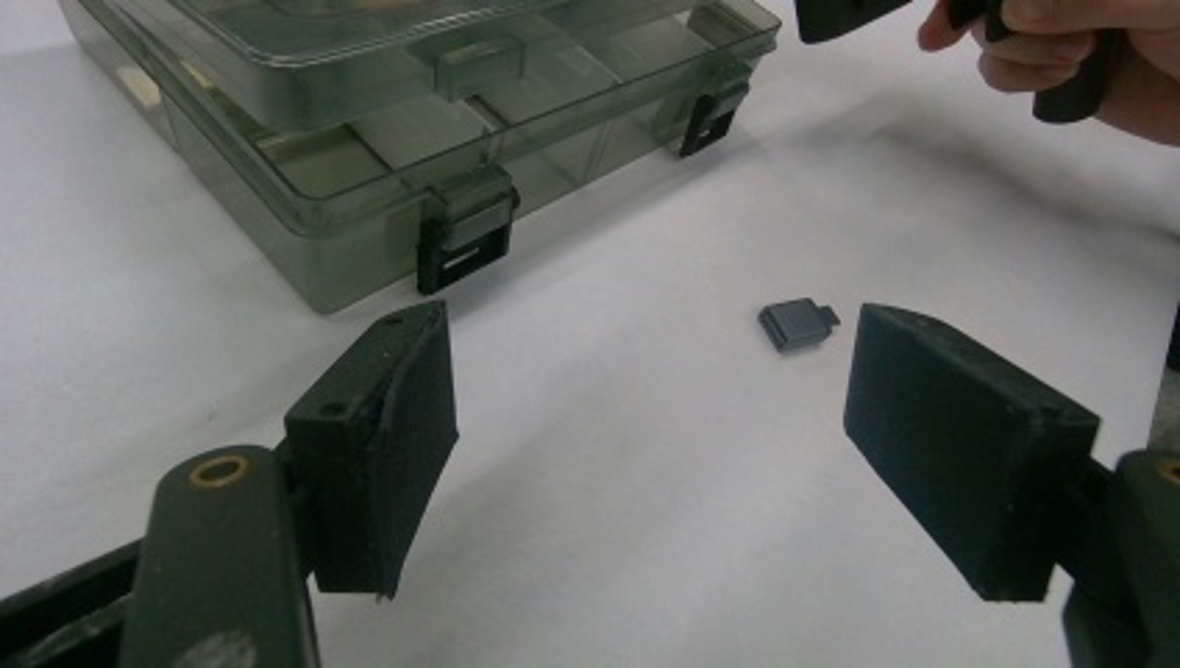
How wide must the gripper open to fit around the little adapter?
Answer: It's about 1.4 centimeters across.
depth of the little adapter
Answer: Estimated at 18.7 centimeters.
